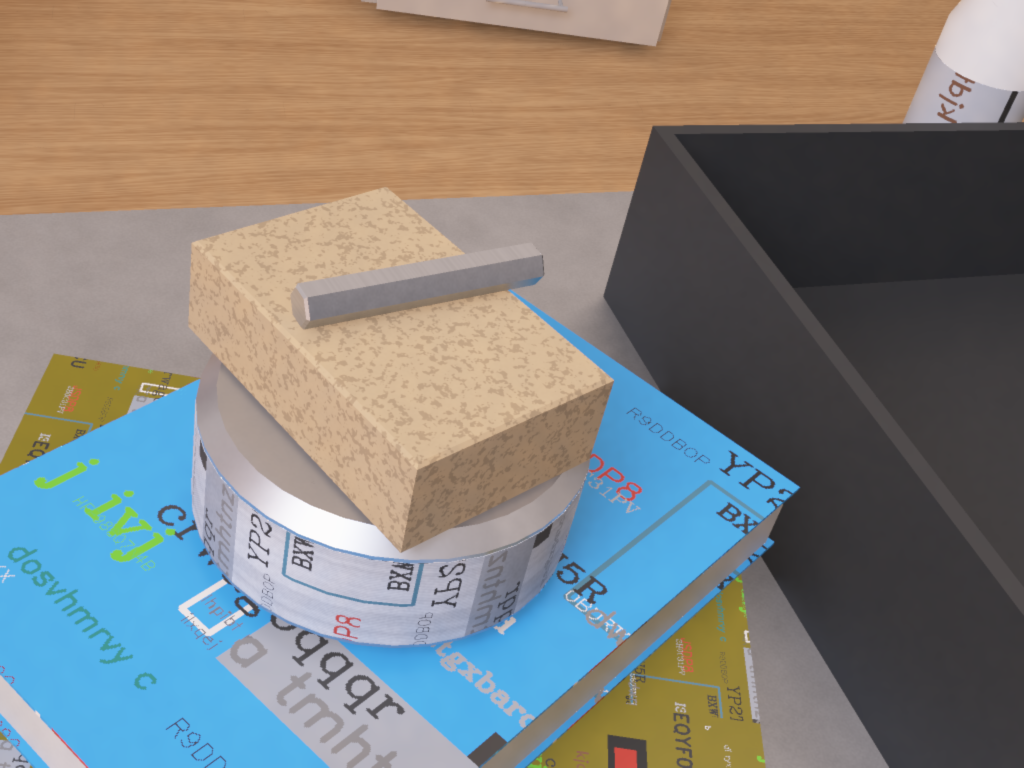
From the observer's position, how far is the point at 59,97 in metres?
2.077

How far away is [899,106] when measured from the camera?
2.631m

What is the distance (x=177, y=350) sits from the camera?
439 millimetres

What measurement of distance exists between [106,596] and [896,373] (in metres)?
0.327

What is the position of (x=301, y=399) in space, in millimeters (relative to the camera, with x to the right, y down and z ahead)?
(-41, 3, 257)

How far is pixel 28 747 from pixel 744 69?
2523mm

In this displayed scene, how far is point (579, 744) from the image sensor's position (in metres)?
0.292

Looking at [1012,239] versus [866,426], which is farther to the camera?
[1012,239]

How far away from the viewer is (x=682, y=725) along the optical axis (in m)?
0.301

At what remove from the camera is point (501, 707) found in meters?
0.269

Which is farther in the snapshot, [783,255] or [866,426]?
[783,255]

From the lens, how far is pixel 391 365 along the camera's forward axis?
25.2cm

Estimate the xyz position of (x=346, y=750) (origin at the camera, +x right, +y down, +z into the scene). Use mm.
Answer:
(-32, 70, 255)

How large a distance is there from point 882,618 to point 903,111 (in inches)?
95.63

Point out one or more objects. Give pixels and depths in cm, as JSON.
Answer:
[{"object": "box", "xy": [399, 379], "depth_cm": 25.0}]

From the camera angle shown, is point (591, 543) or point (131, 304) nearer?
point (591, 543)

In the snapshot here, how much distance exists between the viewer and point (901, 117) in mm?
2595

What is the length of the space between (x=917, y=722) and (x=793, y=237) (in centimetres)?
21.8
